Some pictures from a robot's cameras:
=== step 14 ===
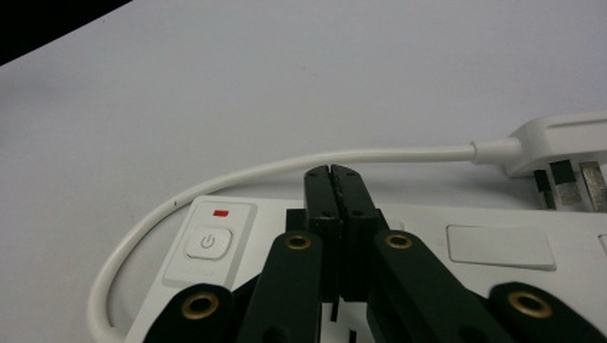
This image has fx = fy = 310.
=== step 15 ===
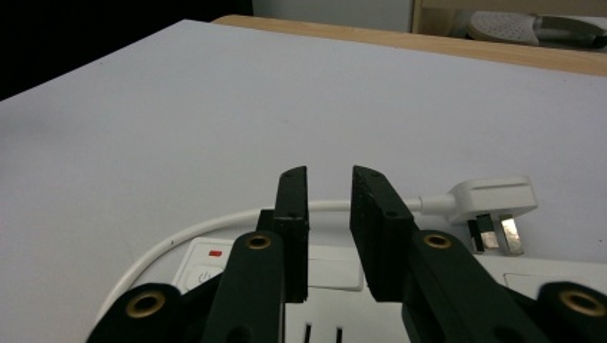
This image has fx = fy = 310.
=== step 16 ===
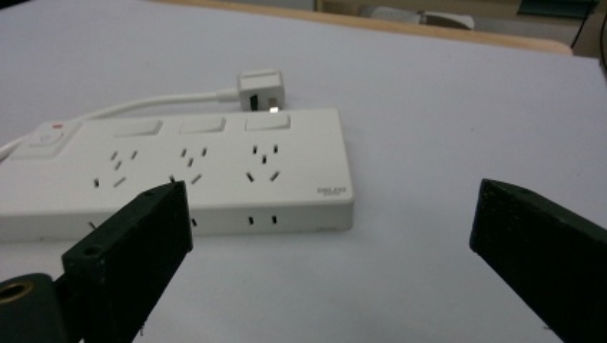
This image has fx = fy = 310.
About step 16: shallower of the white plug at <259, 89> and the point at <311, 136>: the point at <311, 136>
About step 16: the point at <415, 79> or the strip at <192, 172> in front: the strip at <192, 172>
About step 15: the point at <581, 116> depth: 9.2 inches
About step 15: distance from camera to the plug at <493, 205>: 5.9 inches
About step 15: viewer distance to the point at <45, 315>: 6.8 inches
